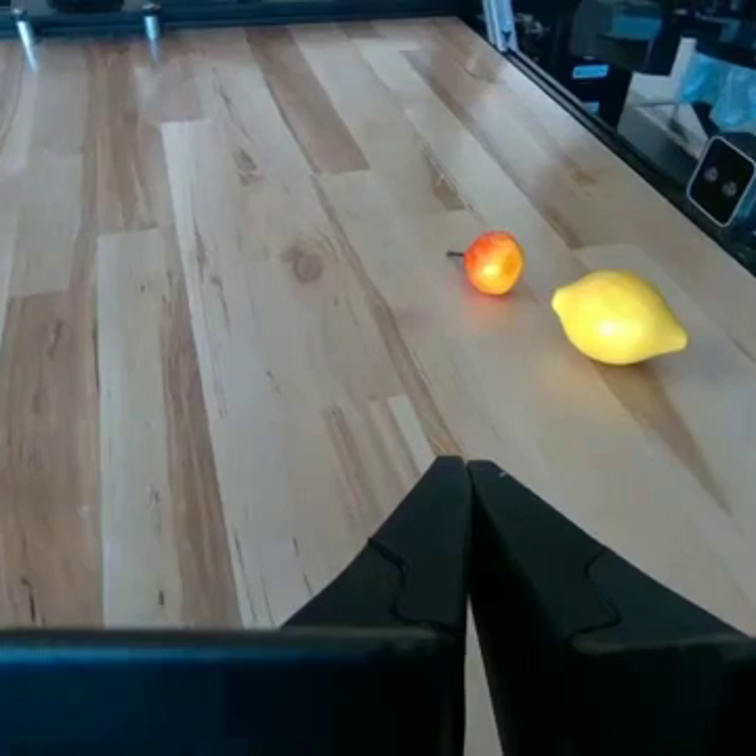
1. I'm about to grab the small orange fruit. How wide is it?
About 31 mm
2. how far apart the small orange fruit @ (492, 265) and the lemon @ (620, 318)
About 76 mm
